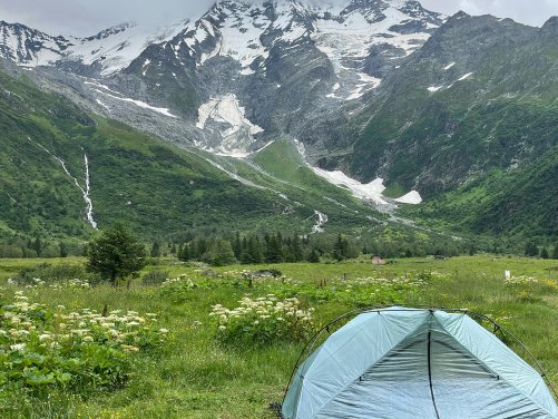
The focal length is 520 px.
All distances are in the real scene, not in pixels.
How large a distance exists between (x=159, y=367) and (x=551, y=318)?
15.8 m

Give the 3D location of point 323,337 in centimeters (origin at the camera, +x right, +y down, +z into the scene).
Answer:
(147, 419, 1692)

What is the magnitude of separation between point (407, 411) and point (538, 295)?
76.2 feet

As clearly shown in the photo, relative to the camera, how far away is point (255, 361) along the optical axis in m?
14.2

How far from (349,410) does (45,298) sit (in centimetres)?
1583

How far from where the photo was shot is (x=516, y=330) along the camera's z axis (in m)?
18.0

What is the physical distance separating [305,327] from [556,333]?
853cm

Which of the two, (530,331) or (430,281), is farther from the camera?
(430,281)

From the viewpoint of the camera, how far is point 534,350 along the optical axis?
52.8 ft

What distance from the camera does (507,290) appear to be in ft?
100

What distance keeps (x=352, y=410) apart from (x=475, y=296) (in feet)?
60.0

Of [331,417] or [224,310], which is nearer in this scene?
[331,417]

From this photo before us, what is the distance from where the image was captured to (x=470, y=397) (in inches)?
416

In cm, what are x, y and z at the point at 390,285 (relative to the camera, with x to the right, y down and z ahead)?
(662, 455, 3053)

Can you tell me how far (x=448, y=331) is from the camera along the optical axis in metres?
11.1

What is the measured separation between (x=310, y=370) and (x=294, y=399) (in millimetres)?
816

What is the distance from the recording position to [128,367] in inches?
482

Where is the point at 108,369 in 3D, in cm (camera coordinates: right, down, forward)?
(-375, 354, 1157)

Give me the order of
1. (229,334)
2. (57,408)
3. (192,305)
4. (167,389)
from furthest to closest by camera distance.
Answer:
(192,305)
(229,334)
(167,389)
(57,408)

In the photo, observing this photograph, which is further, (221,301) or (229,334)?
(221,301)

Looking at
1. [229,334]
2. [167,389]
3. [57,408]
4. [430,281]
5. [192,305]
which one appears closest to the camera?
[57,408]

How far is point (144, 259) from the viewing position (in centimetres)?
4580

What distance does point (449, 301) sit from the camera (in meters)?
25.1
